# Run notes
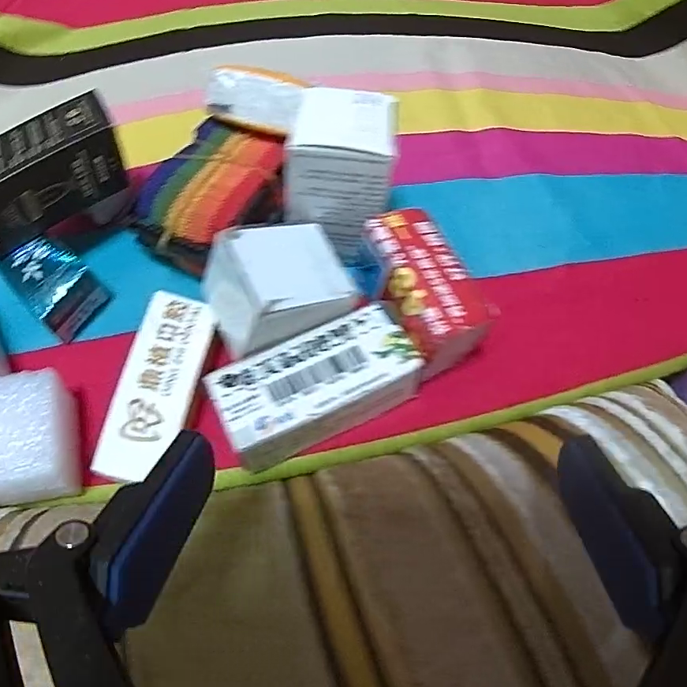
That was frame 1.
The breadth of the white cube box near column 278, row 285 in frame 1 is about 2.2 inches.
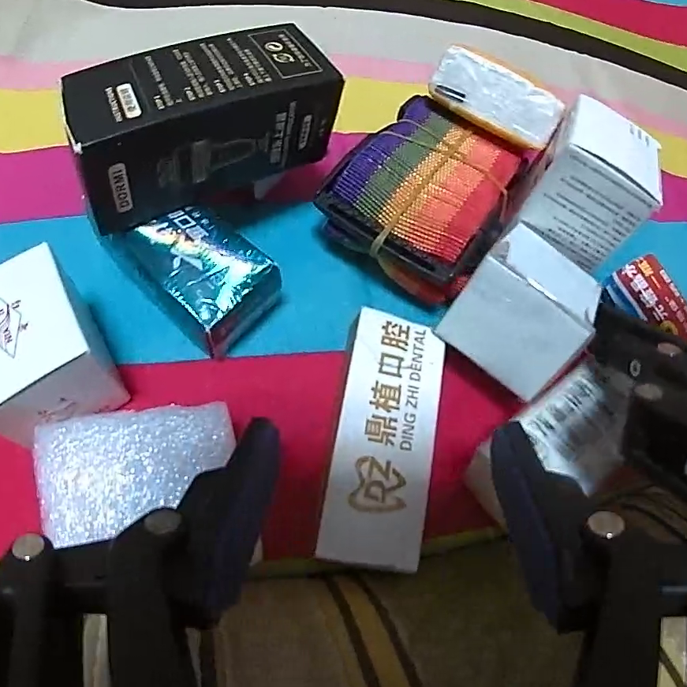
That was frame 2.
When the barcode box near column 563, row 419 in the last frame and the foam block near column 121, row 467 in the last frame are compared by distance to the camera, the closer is the foam block.
